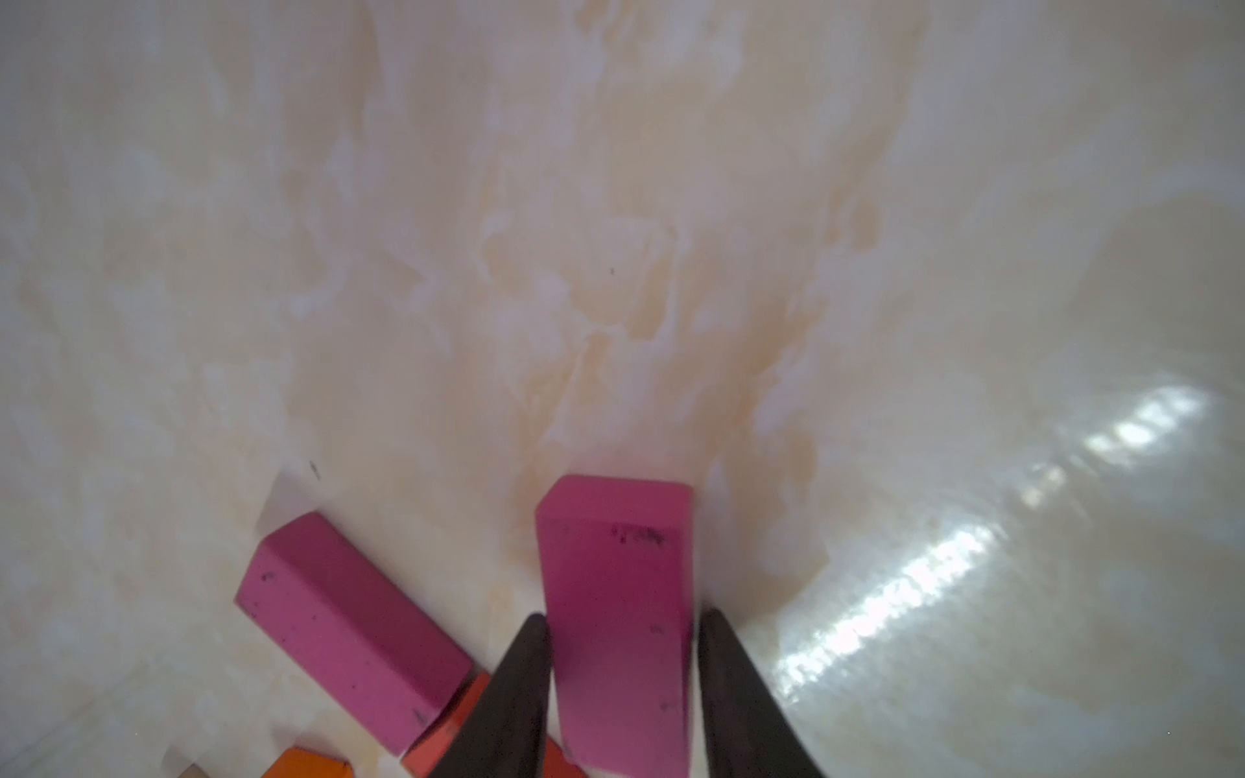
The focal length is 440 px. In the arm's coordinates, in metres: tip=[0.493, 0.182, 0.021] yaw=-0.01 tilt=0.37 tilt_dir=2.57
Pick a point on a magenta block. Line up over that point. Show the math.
Magenta block: pixel (317, 598)
Going straight down, the gripper lands at: (619, 638)
Gap right in the image: about -0.076 m
Gap up in the image: about -0.003 m
Image right, in the arm's axes = (cos(yaw), sin(yaw)) = (cos(-0.01), sin(-0.01)) = (1.000, -0.010)
Image up, in the arm's axes = (-sin(yaw), cos(yaw)) = (0.010, 1.000)
Move = gap right * image right + gap up * image up = -0.076 * (1.000, -0.010) + (-0.003) * (0.010, 1.000) = (-0.076, -0.002) m
Goal = tip + move = (0.493, 0.182) + (-0.076, -0.002) = (0.417, 0.180) m
Distance to move = sqrt((-0.076)^2 + (-0.002)^2) = 0.076 m
Lined up already (within 0.02 m)? 0.076 >= 0.02, so no
